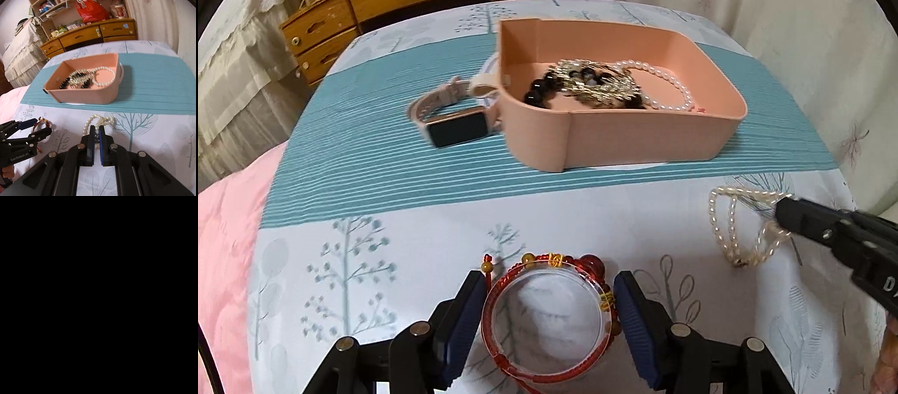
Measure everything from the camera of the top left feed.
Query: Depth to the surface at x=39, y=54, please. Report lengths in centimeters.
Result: roughly 104 cm
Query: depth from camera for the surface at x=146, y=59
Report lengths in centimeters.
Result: roughly 24 cm
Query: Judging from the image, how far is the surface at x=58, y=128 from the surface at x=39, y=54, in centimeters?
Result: roughly 135 cm
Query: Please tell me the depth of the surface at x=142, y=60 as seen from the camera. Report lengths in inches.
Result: roughly 9 in
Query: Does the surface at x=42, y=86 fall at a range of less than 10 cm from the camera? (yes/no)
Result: no
